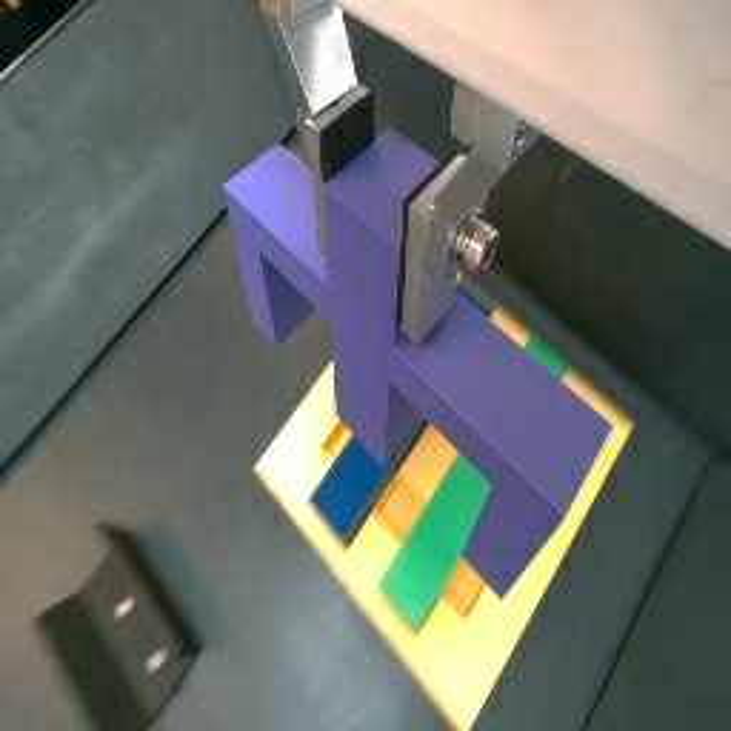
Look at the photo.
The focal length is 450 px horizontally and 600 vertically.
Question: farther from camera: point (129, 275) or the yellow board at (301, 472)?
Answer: Point (129, 275)

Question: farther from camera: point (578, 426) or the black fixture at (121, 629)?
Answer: The black fixture at (121, 629)

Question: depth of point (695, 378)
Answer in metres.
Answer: 0.387 m

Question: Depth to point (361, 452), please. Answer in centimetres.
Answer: 36.3 cm

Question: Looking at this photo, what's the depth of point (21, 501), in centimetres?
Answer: 46.5 cm

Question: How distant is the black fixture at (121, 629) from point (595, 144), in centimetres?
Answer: 47.7 cm

